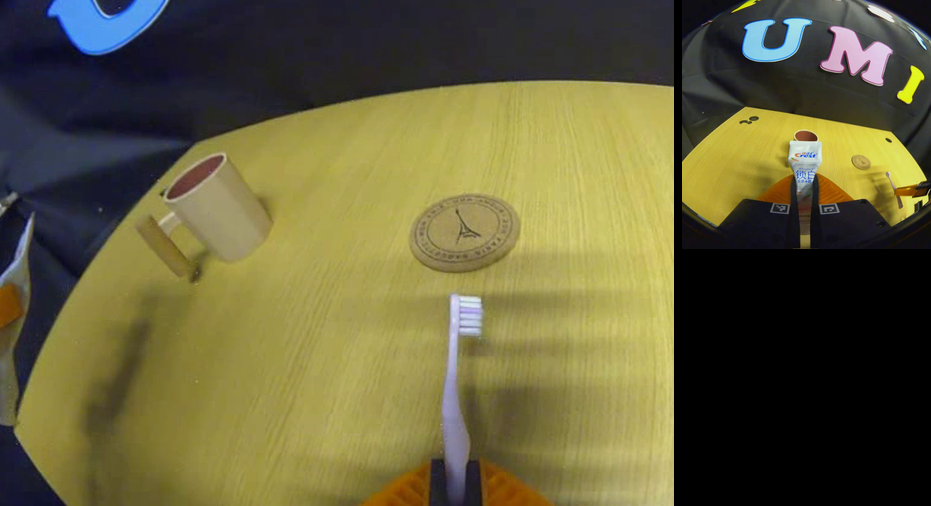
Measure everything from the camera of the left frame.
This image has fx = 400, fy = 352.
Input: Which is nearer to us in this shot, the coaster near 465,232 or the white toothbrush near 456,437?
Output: the white toothbrush
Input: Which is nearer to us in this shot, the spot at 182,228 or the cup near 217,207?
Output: the cup near 217,207
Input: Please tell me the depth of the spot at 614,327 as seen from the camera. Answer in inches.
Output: 8.0 in
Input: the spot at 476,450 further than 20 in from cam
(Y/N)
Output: N
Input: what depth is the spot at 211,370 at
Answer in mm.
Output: 334 mm
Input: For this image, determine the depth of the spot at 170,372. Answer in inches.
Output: 14.0 in
